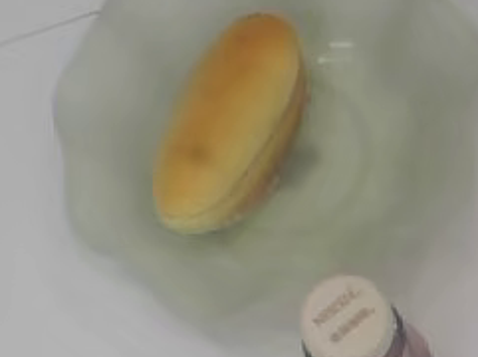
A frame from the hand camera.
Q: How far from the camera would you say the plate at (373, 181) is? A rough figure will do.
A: About 51 cm.
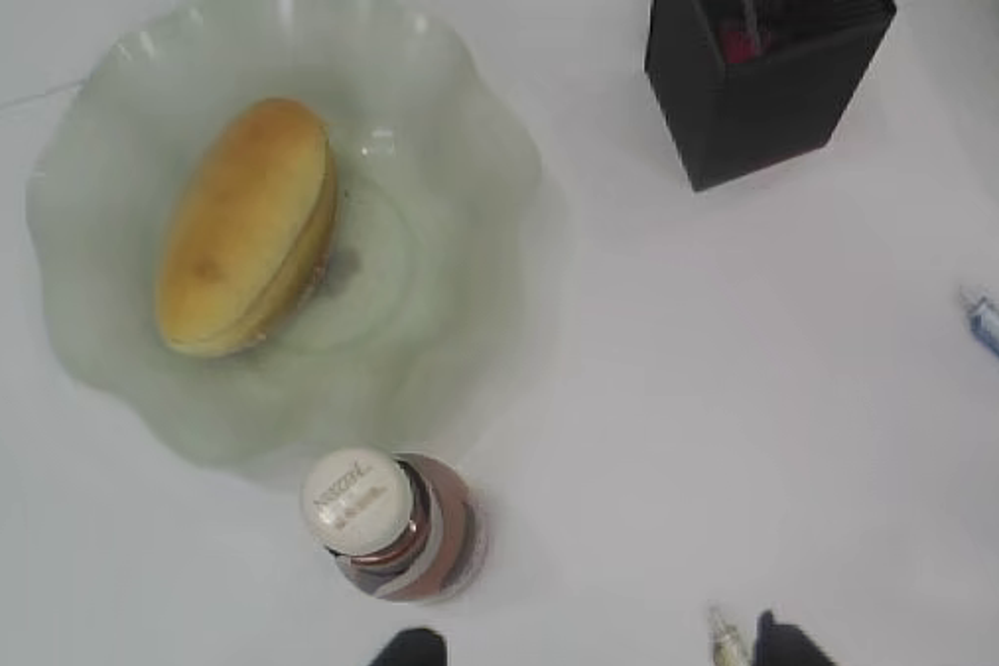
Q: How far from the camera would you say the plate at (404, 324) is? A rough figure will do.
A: About 46 cm.
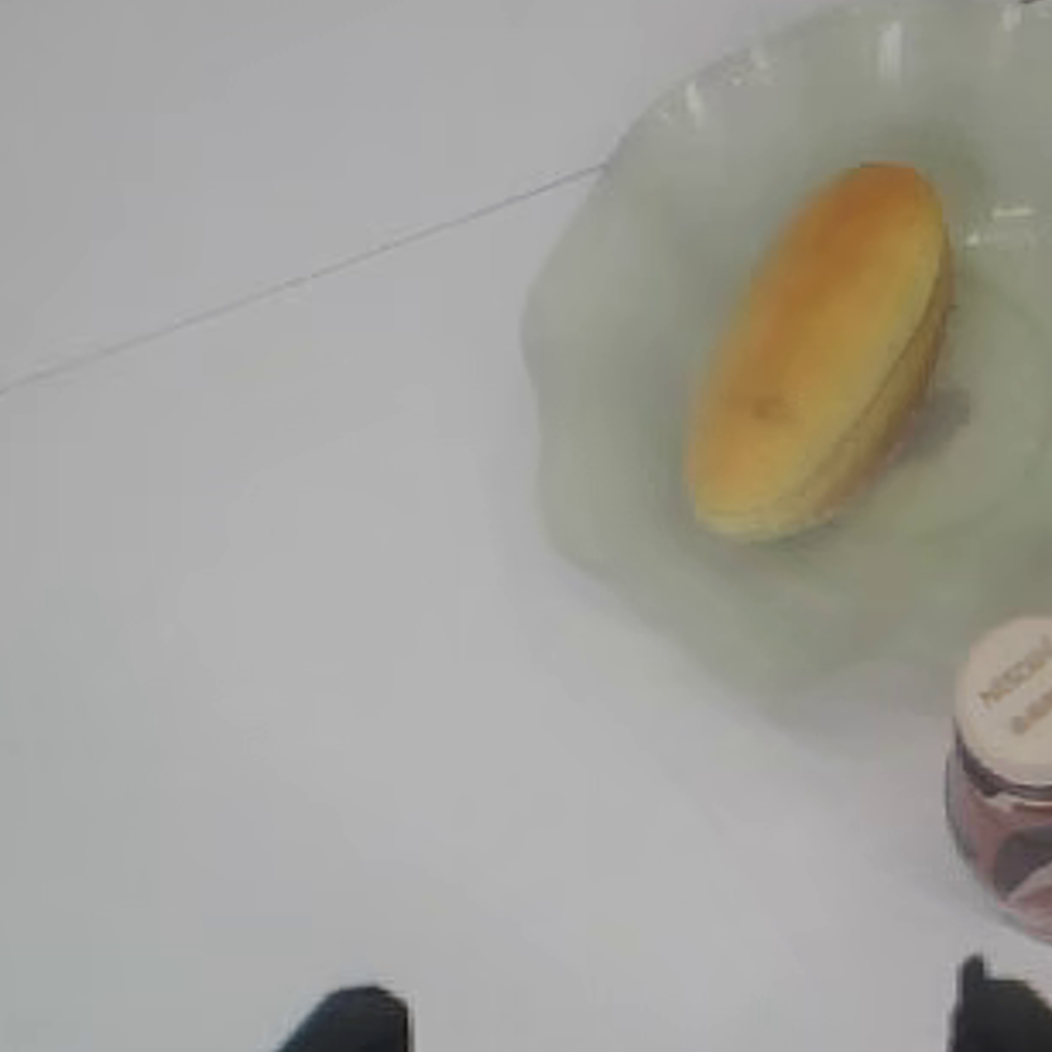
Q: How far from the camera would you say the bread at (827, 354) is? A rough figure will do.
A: About 47 cm.
